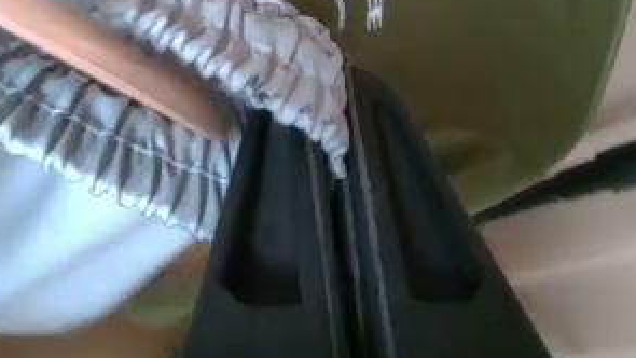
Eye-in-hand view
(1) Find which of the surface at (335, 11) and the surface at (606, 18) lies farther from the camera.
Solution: surface at (335, 11)
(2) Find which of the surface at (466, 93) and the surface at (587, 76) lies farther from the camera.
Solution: surface at (466, 93)
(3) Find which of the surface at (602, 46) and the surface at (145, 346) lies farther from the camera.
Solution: surface at (145, 346)
